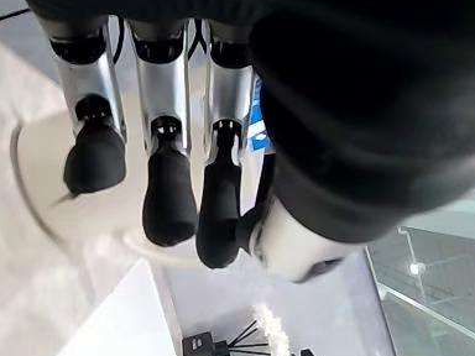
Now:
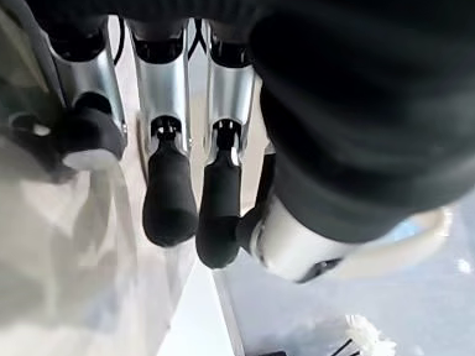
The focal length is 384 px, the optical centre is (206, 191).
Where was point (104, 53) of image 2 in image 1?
on the gripper
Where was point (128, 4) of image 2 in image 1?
on the gripper
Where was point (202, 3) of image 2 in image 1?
on the gripper
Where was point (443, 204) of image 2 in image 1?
on the gripper
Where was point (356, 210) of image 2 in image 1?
on the gripper
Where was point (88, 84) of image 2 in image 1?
on the gripper
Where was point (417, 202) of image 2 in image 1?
on the gripper
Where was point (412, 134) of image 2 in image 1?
on the gripper
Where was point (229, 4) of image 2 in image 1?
on the gripper
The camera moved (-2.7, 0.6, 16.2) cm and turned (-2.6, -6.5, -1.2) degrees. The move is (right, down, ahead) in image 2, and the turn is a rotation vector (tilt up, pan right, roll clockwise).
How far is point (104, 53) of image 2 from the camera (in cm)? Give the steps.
In image 1: it moves with the camera, so can't triangulate
Depth by eye ≈ 11.4 cm
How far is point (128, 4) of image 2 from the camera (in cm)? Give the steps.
In image 1: it moves with the camera, so can't triangulate
Depth by eye ≈ 7.0 cm
